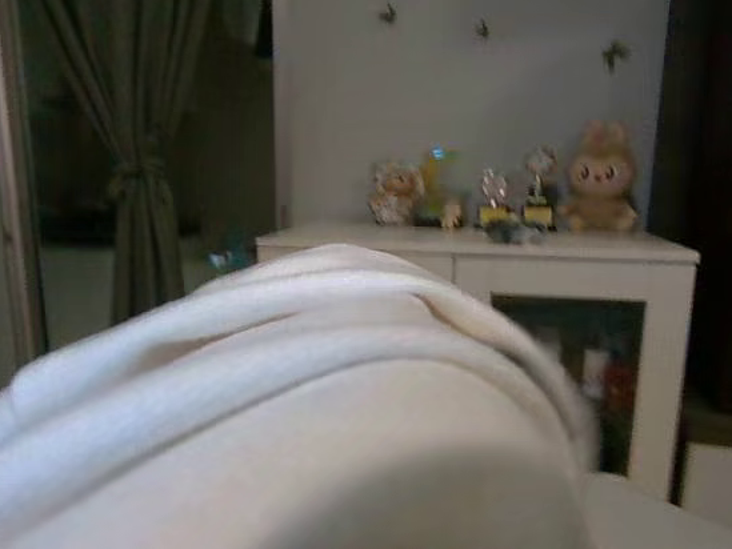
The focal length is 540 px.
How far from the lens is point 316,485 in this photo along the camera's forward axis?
73 millimetres

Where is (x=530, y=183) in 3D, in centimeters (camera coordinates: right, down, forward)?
(39.0, -21.8, 129.2)

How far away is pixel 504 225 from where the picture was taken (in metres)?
1.028

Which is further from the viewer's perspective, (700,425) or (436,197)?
(436,197)

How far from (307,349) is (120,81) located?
1.541 meters

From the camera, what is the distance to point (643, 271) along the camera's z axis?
0.926 meters

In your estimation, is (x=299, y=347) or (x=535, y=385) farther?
(x=535, y=385)

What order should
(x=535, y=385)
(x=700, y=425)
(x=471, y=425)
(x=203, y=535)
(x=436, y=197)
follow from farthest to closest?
(x=436, y=197) > (x=700, y=425) > (x=535, y=385) > (x=471, y=425) > (x=203, y=535)

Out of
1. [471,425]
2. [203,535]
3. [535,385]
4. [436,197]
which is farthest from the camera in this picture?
[436,197]

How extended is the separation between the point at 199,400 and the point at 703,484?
3.786 feet

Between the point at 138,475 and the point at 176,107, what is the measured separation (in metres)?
1.513

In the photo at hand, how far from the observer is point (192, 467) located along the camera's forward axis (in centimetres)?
7.4

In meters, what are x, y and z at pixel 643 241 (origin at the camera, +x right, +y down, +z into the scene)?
(0.532, -0.063, 1.053)

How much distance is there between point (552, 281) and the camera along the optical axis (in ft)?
3.160

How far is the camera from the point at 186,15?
1.359m

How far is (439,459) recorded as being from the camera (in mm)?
81

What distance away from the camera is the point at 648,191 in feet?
4.187

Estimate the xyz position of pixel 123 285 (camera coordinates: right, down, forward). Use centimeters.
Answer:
(-68.9, 3.2, 150.2)

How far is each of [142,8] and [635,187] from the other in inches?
51.39

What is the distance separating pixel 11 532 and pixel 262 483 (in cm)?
3.4

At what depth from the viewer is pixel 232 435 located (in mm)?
80
